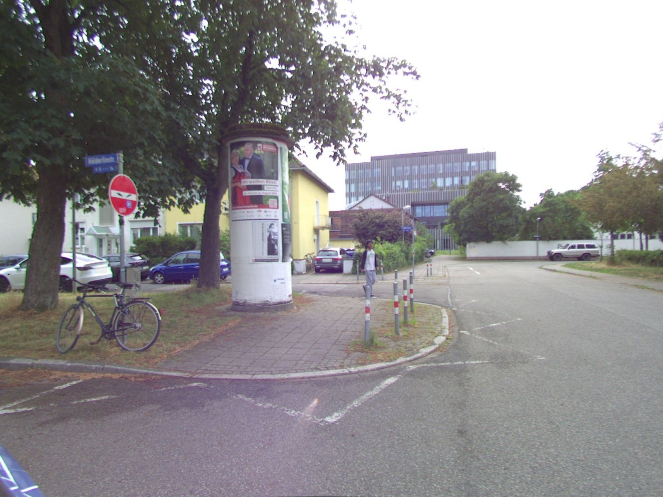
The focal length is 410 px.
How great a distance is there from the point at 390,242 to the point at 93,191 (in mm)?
24786

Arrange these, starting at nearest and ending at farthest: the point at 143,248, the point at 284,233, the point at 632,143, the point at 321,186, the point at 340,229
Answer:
the point at 284,233 < the point at 632,143 < the point at 143,248 < the point at 321,186 < the point at 340,229

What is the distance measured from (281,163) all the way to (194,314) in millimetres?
3702

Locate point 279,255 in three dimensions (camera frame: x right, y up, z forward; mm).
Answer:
(-1157, -153, 9054)

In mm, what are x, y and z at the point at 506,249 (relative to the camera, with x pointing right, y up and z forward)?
(20360, -155, 48562)

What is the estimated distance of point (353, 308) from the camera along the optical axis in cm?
986

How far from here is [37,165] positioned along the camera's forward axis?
7001 millimetres

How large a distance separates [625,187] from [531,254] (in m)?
32.1

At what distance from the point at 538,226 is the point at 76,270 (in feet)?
152

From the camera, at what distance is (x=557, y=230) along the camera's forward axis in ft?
153

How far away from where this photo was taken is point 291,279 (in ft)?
31.6

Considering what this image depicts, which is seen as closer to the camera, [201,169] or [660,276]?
[201,169]

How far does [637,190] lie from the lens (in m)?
17.6

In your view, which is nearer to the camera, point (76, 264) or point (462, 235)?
point (76, 264)

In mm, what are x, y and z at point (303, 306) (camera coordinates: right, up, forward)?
(-701, -1382, 10181)

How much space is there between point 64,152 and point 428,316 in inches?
298

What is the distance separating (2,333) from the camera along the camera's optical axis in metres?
6.92

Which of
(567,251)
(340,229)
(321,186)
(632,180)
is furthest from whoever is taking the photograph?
(340,229)

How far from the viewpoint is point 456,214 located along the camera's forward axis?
167 ft

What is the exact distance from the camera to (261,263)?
29.0 feet

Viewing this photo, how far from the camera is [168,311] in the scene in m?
8.74

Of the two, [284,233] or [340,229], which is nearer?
[284,233]

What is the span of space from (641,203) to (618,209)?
829 millimetres
